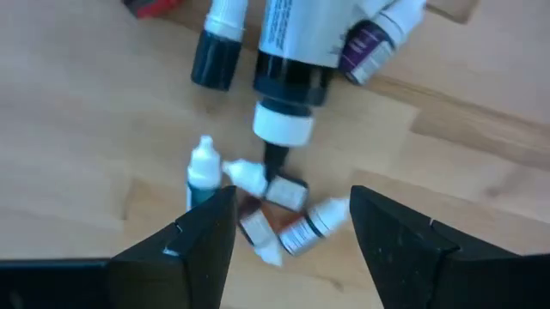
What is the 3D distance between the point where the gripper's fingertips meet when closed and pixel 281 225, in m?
0.07

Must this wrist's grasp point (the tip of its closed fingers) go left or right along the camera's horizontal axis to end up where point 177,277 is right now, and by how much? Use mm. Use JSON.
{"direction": "left", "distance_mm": 30}

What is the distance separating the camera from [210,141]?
0.480ft

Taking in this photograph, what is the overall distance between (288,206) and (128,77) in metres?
0.11

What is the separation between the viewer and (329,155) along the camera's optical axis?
6.37 inches

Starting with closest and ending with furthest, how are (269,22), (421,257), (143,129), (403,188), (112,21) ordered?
(421,257), (269,22), (112,21), (143,129), (403,188)

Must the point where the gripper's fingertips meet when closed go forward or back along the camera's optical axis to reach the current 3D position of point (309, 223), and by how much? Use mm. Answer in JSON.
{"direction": "forward", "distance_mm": 53}

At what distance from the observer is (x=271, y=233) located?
16.5cm

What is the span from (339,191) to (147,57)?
129 millimetres

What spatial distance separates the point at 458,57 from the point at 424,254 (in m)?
0.12

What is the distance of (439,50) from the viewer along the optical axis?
0.14m

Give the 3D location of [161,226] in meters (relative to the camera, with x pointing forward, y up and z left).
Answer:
(0.178, -0.046, 0.071)

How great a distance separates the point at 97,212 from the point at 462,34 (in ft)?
0.74

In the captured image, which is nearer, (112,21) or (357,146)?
(112,21)

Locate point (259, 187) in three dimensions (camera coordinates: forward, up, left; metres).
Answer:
(0.149, -0.017, 0.007)

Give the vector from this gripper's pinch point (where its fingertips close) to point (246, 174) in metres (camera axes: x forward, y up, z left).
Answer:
(0.040, 0.008, 0.025)

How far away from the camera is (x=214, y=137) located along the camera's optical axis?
0.15m

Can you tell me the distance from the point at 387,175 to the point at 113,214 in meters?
0.17

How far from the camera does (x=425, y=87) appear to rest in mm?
147

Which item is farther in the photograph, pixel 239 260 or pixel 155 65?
pixel 239 260

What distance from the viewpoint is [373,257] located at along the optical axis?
0.289 feet

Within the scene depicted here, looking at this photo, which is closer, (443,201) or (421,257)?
(421,257)

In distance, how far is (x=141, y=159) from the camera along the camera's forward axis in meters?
0.16

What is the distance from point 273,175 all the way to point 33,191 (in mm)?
145

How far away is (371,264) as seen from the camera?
0.293 ft

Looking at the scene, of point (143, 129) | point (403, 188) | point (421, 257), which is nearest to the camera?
point (421, 257)

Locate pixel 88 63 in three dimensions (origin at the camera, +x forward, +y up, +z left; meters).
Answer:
(0.138, 0.045, 0.092)
